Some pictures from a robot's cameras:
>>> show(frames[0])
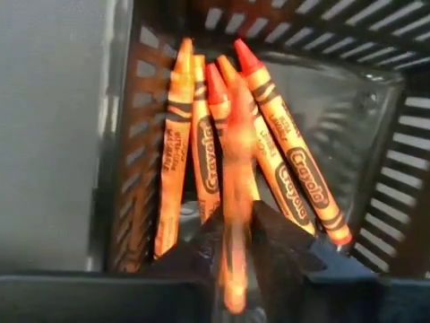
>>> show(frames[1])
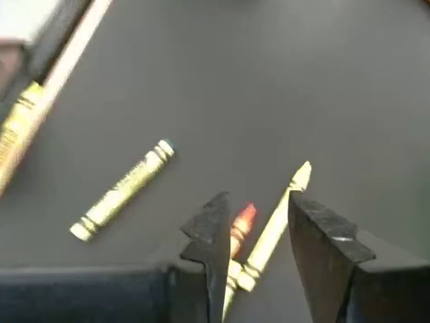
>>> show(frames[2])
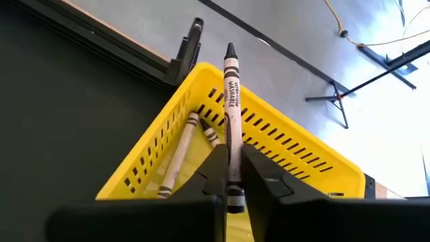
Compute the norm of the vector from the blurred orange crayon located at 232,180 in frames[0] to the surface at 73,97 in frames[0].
The vector from the blurred orange crayon located at 232,180 in frames[0] to the surface at 73,97 in frames[0] has a length of 2.6 in.
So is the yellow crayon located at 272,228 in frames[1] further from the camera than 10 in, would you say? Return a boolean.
False
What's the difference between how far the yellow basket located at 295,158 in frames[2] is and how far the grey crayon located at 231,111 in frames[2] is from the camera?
Taking the grey crayon located at 231,111 in frames[2] as the reference, the yellow basket located at 295,158 in frames[2] is farther away by 2.7 in.
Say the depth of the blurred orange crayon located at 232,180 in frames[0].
The z-distance from the camera to the blurred orange crayon located at 232,180 in frames[0] is 3.7 in.
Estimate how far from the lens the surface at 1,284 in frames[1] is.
The distance from the camera to the surface at 1,284 in frames[1] comes out to 1.4 in.
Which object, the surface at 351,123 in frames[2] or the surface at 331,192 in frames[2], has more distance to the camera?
Seen from the camera, of the surface at 351,123 in frames[2] and the surface at 331,192 in frames[2] the further one is the surface at 351,123 in frames[2].
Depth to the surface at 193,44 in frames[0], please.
Looking through the camera, the surface at 193,44 in frames[0] is about 3.8 in away.
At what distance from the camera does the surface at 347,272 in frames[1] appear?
The distance from the camera to the surface at 347,272 in frames[1] comes out to 2.4 in.
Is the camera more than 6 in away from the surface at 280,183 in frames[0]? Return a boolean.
False
